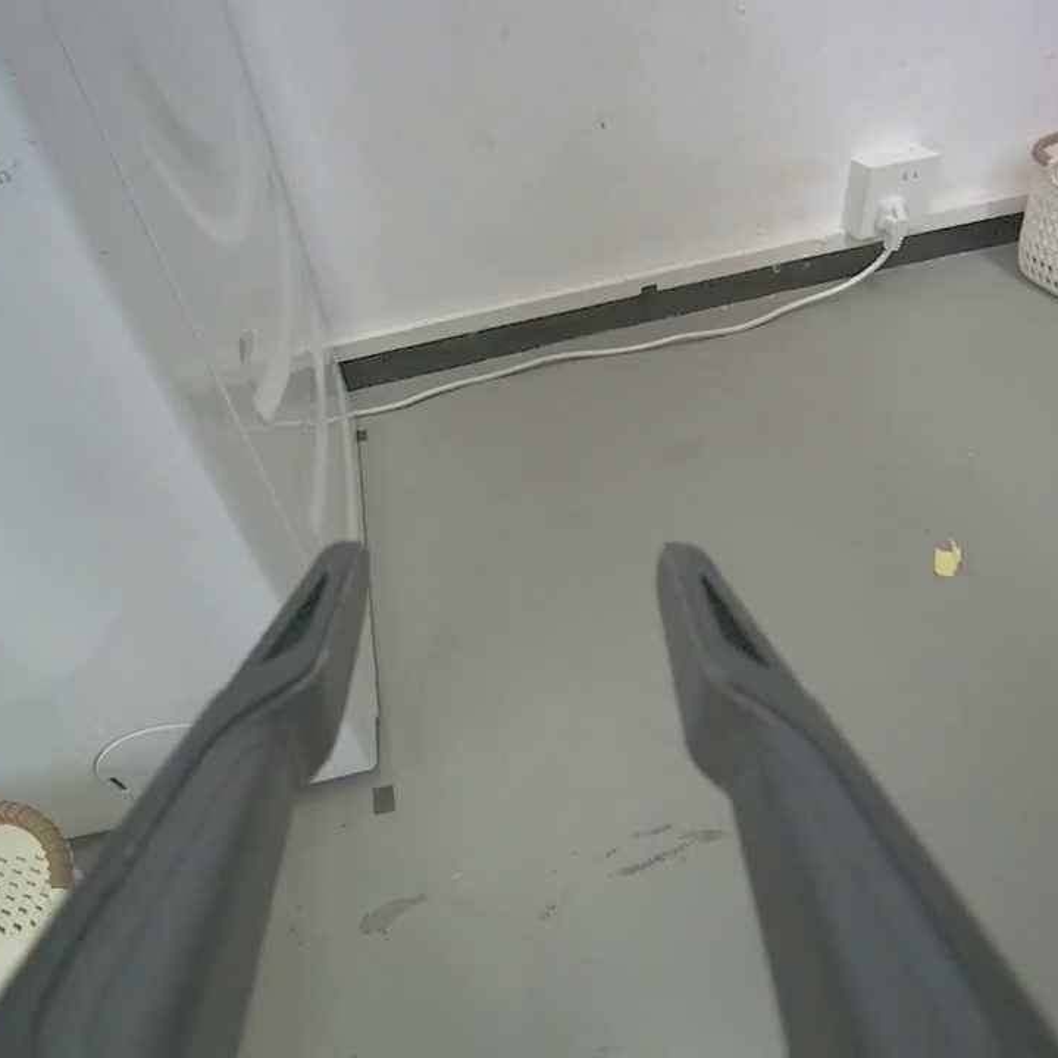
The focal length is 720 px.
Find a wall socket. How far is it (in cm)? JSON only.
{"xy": [900, 166], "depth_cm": 80.7}
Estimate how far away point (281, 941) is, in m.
0.477
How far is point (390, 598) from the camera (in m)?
0.675
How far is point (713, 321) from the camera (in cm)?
89.8
